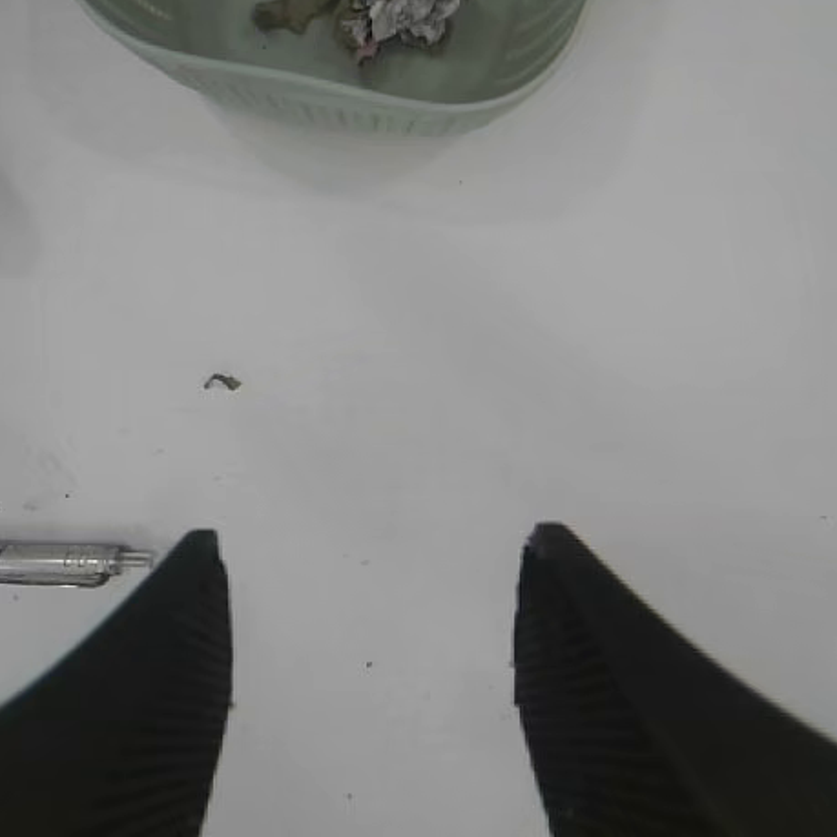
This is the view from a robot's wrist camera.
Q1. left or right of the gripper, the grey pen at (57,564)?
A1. Left!

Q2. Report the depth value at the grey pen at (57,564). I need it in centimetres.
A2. It's roughly 33.2 cm from the lens.

